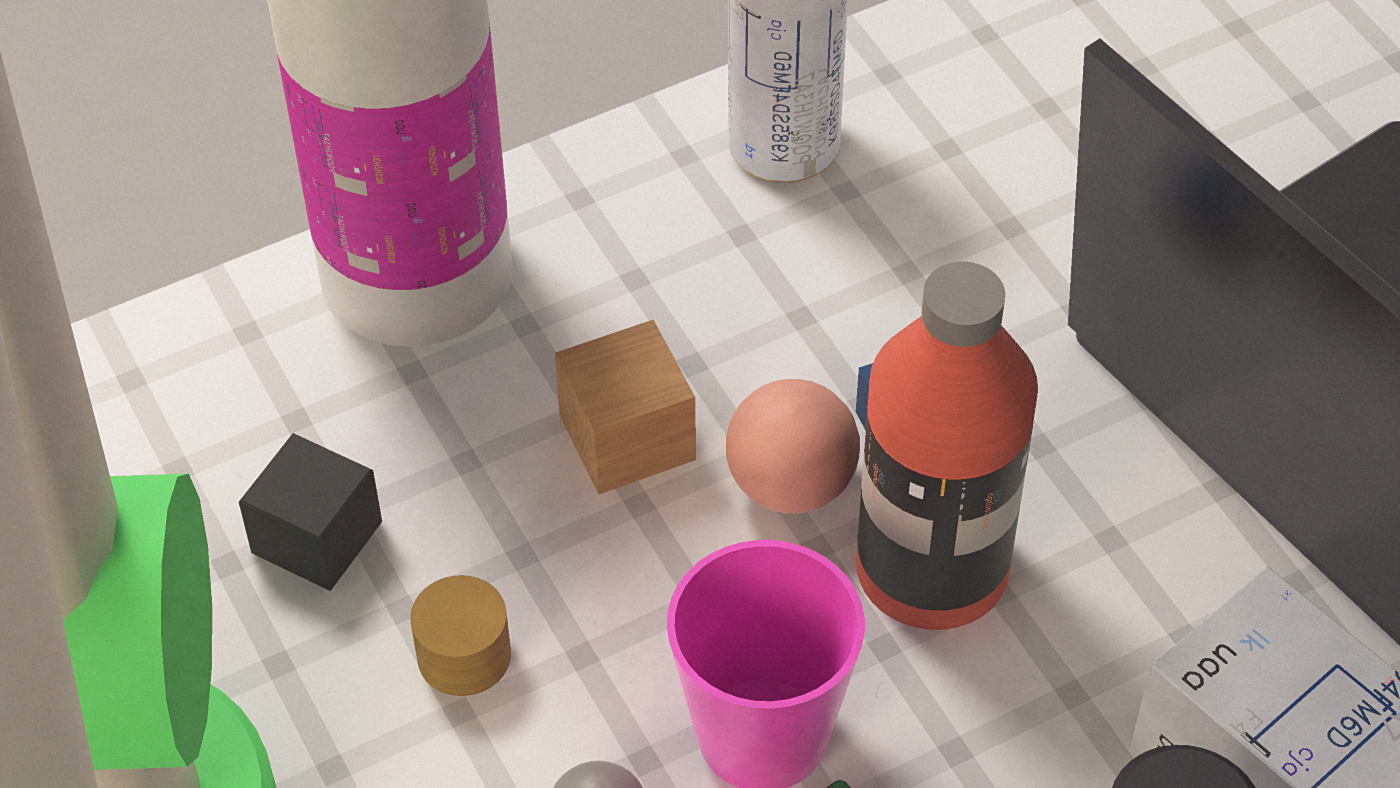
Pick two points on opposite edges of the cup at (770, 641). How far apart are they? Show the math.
True span ≈ 9.8 cm
Opposite edges: (742, 542), (808, 774)
Apparent span = √((808 − 742)² + (774 − 542)²) = 241 px
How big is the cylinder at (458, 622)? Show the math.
True span ≈ 4.8 cm
Opposite edges: (451, 576), (471, 694)
Apparent span = √((471 − 451)² + (694 − 576)²) = 120 px
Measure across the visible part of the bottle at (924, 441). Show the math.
True span ≈ 6.3 cm
Opposite edges: (865, 433), (1027, 456)
Apparent span = √((1027 − 865)² + (456 − 433)²) = 164 px
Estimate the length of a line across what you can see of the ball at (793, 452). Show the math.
True span ≈ 5.5 cm
Opposite edges: (793, 379), (793, 512)
Apparent span = 512 − 379 = 133 px
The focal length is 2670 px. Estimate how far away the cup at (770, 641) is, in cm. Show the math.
Depth = focal length × true span / apparent span = 2670 × 9.8 / 241 = 108.6 cm
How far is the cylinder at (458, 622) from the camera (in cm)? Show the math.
Depth = focal length × true span / apparent span = 2670 × 4.8 / 120 = 106.8 cm
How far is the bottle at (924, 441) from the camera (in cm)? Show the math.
Depth = focal length × true span / apparent span = 2670 × 6.3 / 164 = 102.6 cm
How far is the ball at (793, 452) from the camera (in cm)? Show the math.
Depth = focal length × true span / apparent span = 2670 × 5.5 / 133 = 110.4 cm
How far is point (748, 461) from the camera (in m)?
1.106
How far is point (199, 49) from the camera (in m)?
2.576
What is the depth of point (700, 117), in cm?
127.7
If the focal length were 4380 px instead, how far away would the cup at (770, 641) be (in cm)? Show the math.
Depth = focal length × true span / apparent span = 4380 × 9.8 / 241 = 178.1 cm
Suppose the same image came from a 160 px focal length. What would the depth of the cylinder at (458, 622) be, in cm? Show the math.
Depth = focal length × true span / apparent span = 160 × 4.8 / 120 = 6.4 cm
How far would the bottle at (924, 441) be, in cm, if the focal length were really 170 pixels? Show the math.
Depth = focal length × true span / apparent span = 170 × 6.3 / 164 = 6.5 cm
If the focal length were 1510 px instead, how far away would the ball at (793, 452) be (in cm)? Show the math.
Depth = focal length × true span / apparent span = 1510 × 5.5 / 133 = 62.4 cm
